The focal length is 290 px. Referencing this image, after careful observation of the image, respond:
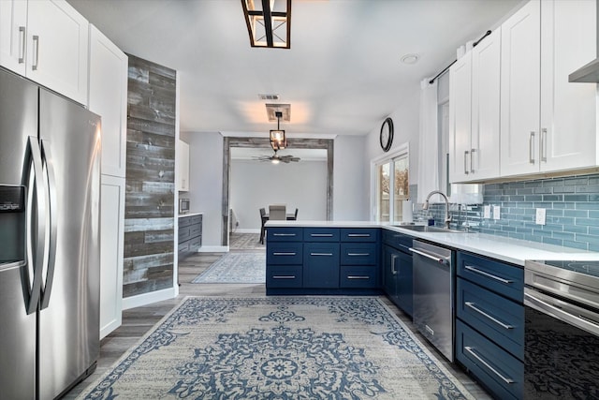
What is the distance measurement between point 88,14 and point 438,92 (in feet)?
11.7

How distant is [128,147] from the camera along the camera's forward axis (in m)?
3.03

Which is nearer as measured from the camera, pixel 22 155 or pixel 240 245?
pixel 22 155

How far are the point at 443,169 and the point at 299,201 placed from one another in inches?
294

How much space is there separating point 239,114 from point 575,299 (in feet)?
16.3

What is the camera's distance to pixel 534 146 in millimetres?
1672

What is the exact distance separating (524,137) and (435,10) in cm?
126

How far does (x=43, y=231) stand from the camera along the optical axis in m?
1.43

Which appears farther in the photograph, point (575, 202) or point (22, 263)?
point (575, 202)

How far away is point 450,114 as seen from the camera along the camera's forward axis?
2.58 m

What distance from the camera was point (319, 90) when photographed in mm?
4004

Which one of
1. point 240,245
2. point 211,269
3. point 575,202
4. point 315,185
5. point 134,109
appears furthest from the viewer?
point 315,185

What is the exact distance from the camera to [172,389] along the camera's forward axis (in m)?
1.72

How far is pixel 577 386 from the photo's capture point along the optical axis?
1.11 metres

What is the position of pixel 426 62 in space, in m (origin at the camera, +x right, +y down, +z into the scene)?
(1.36, -1.48, 3.16)

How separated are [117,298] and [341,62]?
10.3 feet

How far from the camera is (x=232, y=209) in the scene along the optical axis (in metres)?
10.5

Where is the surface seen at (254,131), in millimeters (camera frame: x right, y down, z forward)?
(-992, -1494, 6430)

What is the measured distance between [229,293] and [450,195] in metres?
2.70

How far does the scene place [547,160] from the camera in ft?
5.23

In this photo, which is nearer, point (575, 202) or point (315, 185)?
point (575, 202)

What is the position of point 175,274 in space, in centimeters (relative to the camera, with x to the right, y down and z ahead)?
(-146, 88, 345)

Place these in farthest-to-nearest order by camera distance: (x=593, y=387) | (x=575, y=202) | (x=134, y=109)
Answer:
(x=134, y=109)
(x=575, y=202)
(x=593, y=387)
